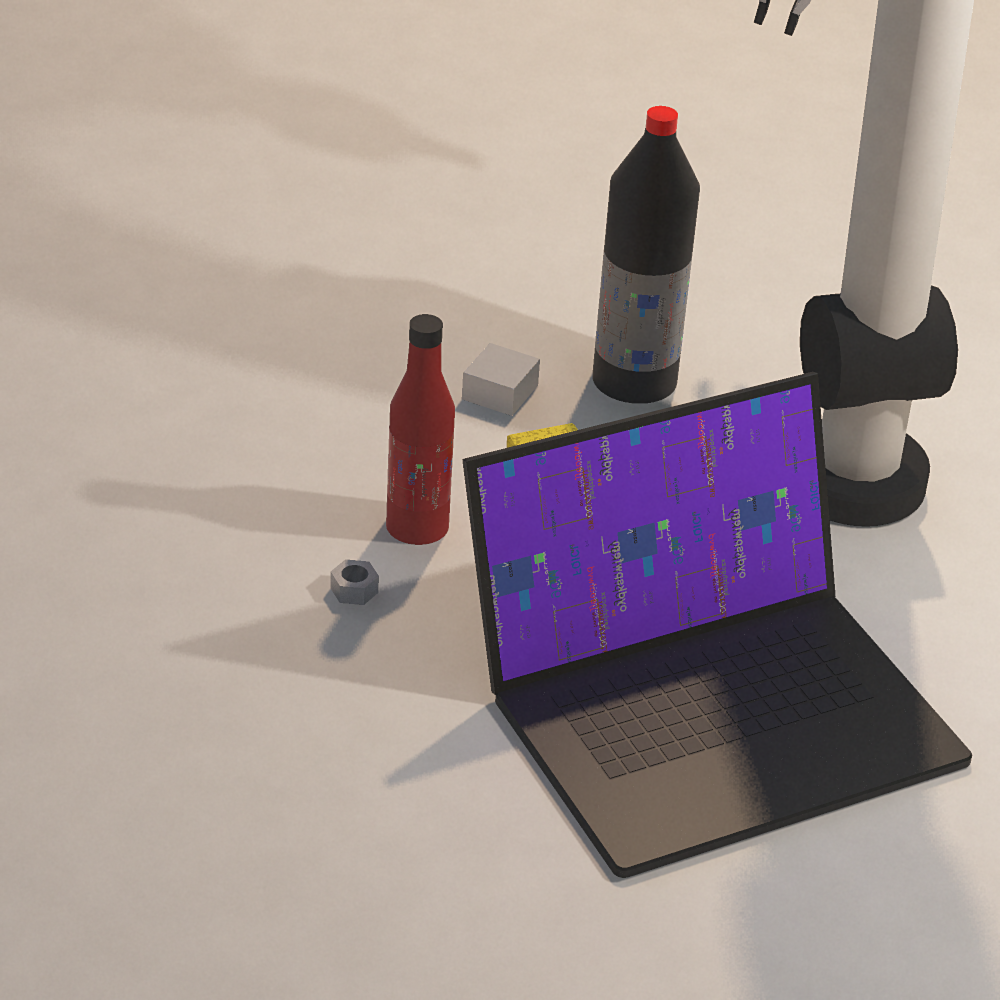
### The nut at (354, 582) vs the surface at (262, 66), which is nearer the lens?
The nut at (354, 582).

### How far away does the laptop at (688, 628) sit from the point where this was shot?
Roughly 2.3 metres.

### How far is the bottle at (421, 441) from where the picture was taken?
Roughly 2.3 metres.

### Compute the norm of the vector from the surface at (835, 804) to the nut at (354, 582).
Roughly 0.5 metres.

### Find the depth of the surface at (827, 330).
Roughly 2.4 metres.

